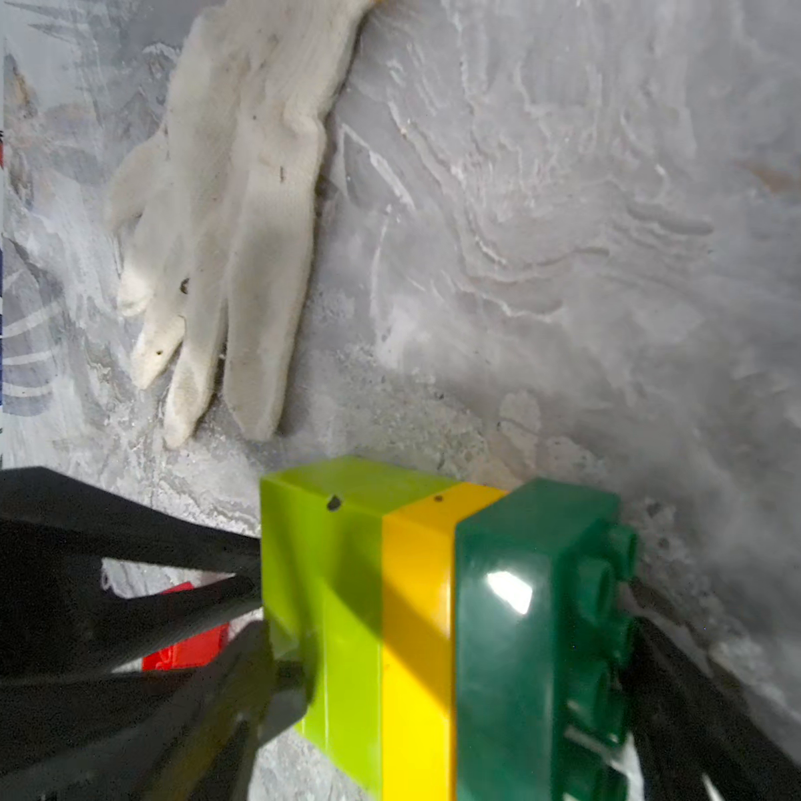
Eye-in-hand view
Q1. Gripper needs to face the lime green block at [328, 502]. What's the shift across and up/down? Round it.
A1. Approximately 0.03 meters left and 0.03 meters up.

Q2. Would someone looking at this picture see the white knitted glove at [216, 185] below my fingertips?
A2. No.

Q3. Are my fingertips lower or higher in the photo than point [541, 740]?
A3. In the photo, the fingertips appear higher than point [541, 740].

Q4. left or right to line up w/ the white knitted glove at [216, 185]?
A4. My answer: left.

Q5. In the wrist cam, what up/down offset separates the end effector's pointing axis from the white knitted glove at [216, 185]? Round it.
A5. Approximately 0.08 meters up.

